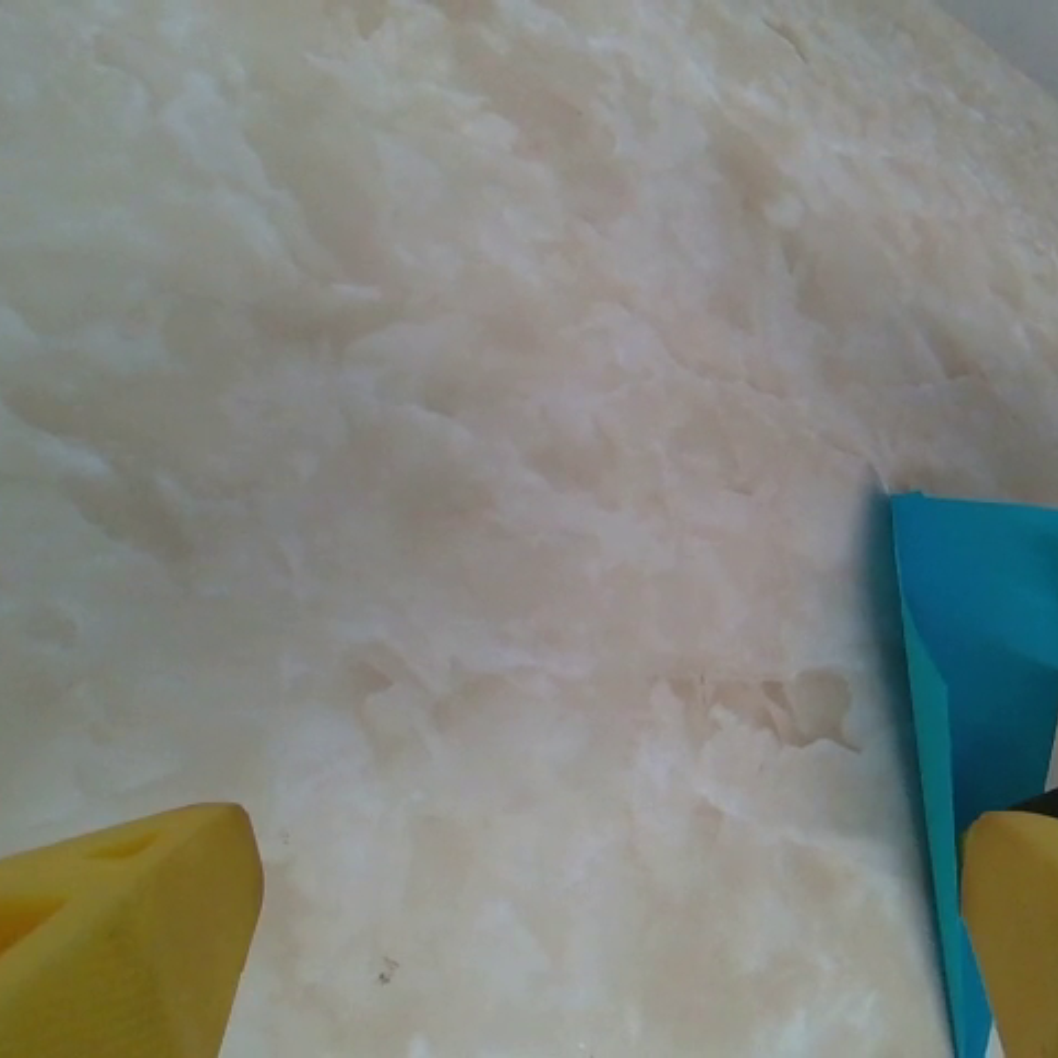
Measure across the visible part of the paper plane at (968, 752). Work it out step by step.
Real size ≈ 17.0 cm
Endpoints: (945, 996), (993, 502)
Size in the image = √((993 - 945)² + (996 - 502)²) = 496 px
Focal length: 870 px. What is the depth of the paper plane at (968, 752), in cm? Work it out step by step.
Distance = focal length · real size / size in the image = 870 · 17.0 / 496 = 29.8 cm
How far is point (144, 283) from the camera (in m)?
0.212
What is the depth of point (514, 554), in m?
0.245
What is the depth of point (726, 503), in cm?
29.4
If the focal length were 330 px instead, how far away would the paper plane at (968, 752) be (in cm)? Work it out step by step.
Distance = focal length · real size / size in the image = 330 · 17.0 / 496 = 11.3 cm
